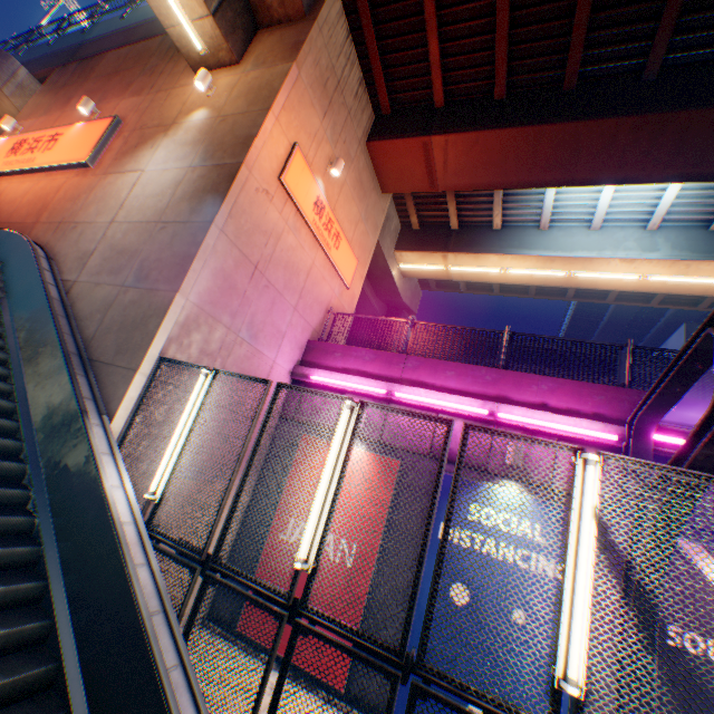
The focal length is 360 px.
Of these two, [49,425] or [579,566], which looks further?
[49,425]

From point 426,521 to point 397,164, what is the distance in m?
11.6

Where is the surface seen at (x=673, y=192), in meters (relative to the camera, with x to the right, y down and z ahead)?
(10.12, -5.26, 11.42)

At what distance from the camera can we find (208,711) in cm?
341

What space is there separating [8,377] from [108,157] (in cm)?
645

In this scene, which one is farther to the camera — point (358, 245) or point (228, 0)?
point (358, 245)

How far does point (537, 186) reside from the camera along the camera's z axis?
11.2m

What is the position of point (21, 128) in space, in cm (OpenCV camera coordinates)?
(-1158, -788, 1233)

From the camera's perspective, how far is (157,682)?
3.30 metres

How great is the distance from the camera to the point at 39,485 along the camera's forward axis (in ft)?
15.5

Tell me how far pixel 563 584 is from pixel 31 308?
9.03 m

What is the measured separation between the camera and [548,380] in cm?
771

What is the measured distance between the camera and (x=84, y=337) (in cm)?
657

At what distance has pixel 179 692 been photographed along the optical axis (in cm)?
339

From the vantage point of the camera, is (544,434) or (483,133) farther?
(483,133)

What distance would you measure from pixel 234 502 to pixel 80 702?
215cm

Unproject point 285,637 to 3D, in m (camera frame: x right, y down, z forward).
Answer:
(-1.47, 5.73, 7.29)

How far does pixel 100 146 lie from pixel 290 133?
5276 mm

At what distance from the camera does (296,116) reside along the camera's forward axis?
27.2 ft

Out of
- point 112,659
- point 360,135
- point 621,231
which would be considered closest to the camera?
point 112,659

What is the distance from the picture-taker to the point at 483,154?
35.3 feet

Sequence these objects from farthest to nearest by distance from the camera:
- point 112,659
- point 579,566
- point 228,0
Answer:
point 228,0 → point 112,659 → point 579,566

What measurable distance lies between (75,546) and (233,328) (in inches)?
174
